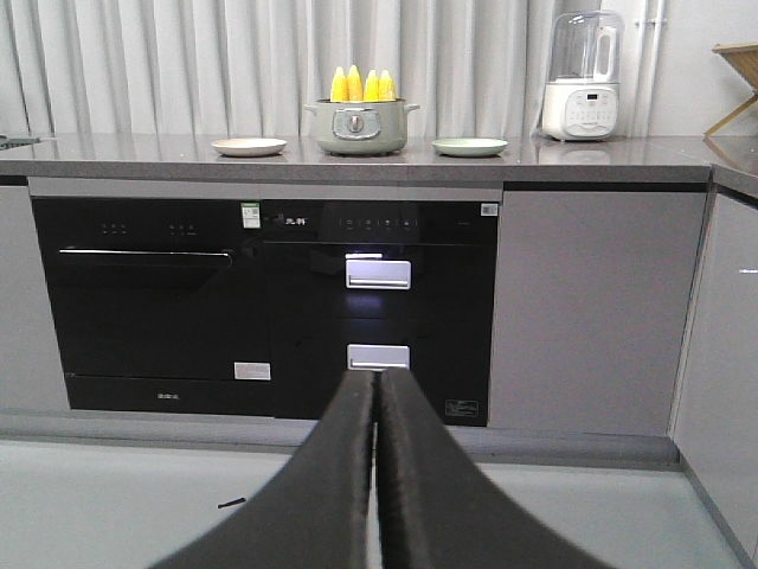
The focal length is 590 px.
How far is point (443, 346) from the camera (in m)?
1.543
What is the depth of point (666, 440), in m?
1.583
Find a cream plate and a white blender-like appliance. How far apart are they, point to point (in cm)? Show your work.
Cream plate: pixel (232, 147), depth ≈ 148.2 cm
White blender-like appliance: pixel (580, 107), depth ≈ 170.4 cm
Offset across the image ≈ 96.4 cm
Depth offset = 170.4 - 148.2 = 22.2 cm
Total distance = sqrt(offset across the image^2 + depth offset^2) = sqrt(96.4^2 + 22.2^2) = 98.9 cm
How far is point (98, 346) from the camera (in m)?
1.620
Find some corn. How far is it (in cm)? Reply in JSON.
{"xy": [338, 95], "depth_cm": 157.5}
